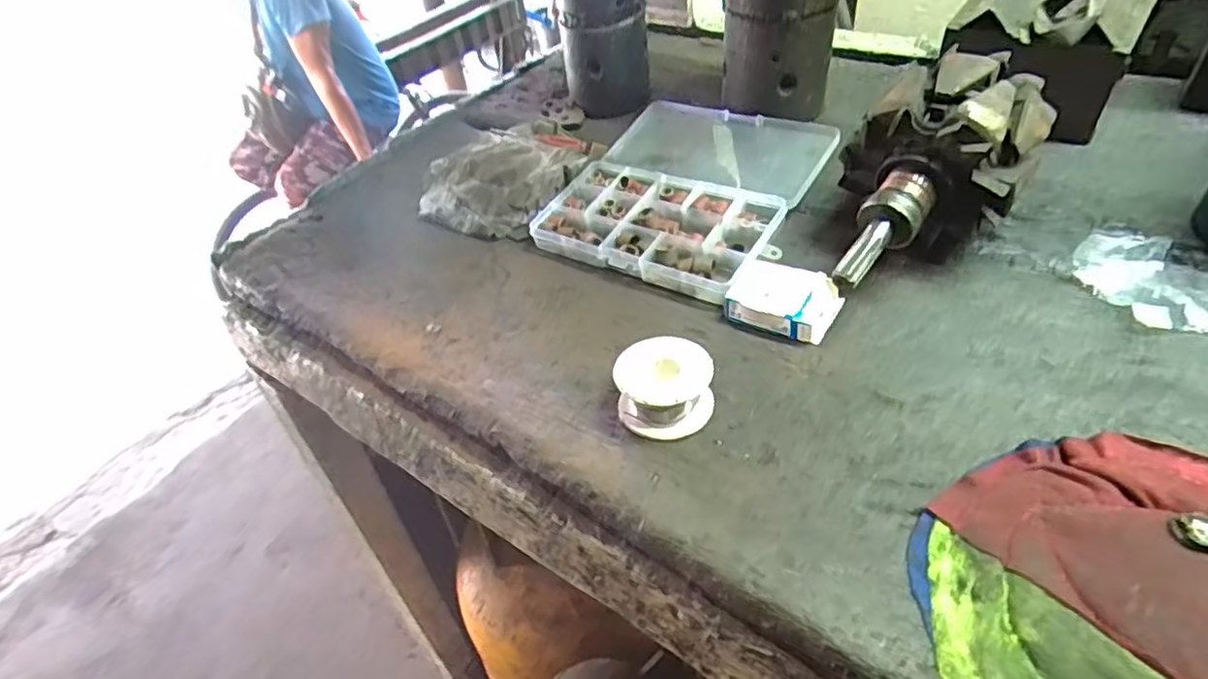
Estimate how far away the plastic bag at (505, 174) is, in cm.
56.7
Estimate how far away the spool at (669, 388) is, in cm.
37.0
